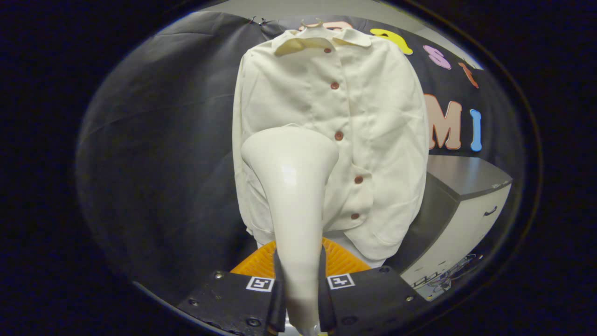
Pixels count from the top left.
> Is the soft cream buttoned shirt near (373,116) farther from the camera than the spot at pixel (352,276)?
yes
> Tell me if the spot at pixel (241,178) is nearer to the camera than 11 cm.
no
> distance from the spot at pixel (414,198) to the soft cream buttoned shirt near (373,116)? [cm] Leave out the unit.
17.6
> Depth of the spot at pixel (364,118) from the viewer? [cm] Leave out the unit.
20.1
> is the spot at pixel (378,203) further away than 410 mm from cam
no
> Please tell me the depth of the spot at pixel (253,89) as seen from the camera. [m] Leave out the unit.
0.211
